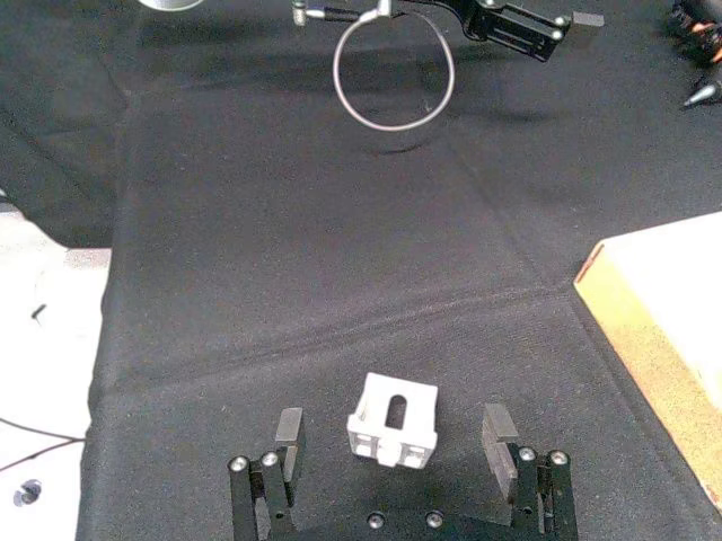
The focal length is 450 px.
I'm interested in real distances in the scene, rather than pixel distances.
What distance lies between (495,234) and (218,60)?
0.297m

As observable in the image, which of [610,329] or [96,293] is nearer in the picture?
[610,329]

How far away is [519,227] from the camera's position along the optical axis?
288mm

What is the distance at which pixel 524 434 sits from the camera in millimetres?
212

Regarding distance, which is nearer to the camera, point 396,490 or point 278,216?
point 396,490

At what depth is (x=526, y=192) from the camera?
30.6cm

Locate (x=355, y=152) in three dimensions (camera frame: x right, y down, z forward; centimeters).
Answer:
(-0.3, -8.8, 32.8)

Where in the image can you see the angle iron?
(393, 419)

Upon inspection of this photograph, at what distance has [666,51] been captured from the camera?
412 mm

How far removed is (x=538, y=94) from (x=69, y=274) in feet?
3.528

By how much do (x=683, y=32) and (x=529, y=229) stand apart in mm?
306

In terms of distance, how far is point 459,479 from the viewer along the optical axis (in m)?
0.201

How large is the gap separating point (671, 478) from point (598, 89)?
1.026ft

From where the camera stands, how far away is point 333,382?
0.227 m

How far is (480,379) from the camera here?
22.8 cm

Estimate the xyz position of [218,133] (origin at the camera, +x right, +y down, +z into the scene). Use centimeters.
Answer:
(-10.9, -10.6, 34.1)

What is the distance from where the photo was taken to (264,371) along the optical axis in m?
0.231

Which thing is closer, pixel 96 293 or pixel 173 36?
pixel 173 36
